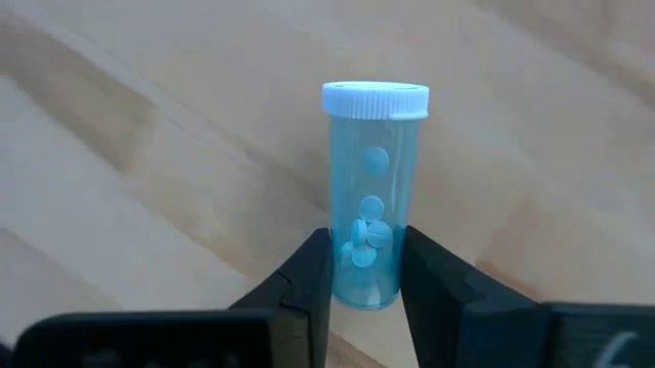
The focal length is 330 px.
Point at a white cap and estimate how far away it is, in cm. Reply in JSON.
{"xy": [355, 100], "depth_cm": 7.9}
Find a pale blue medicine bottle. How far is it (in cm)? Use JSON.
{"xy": [376, 110], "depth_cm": 7.9}
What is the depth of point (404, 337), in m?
0.123
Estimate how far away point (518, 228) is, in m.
0.111
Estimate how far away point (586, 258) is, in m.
0.110
